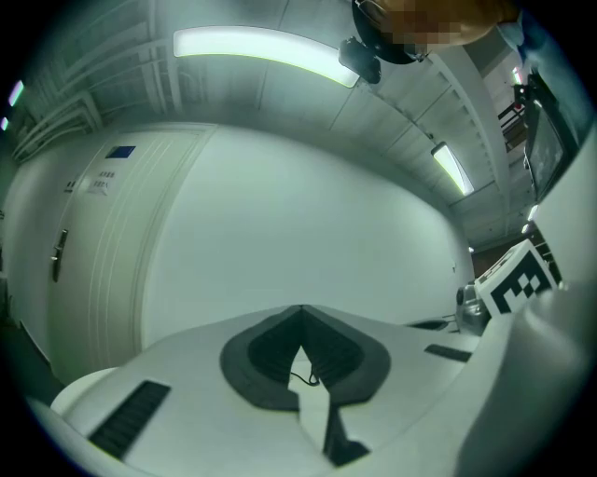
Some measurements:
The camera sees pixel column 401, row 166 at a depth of 1.374 metres.
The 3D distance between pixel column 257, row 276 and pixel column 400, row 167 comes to 1.924 metres.
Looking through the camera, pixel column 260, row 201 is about 0.658 metres away.
